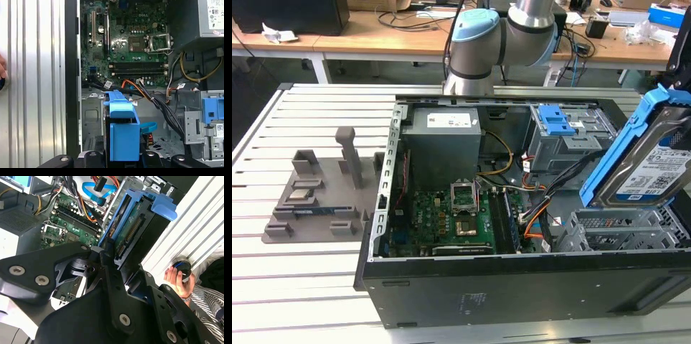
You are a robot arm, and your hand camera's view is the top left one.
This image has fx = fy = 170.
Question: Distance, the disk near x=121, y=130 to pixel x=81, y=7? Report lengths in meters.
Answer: 0.428 meters

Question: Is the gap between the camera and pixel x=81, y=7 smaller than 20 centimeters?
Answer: nope

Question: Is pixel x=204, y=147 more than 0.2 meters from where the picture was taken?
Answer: yep

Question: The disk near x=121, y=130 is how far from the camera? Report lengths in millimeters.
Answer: 110 millimeters

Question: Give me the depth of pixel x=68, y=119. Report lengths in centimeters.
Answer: 28.4 centimeters

